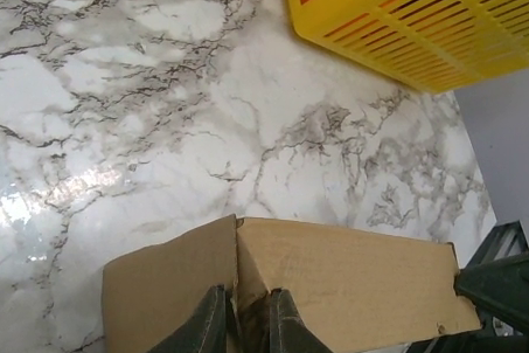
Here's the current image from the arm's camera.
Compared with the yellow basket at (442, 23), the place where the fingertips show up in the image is lower.
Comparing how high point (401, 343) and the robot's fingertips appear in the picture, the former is lower.
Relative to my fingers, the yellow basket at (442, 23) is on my right.
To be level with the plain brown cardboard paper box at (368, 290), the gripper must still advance 1.1 inches.
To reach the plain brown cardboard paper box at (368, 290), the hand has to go right.
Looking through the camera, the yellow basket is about 13.7 inches away.
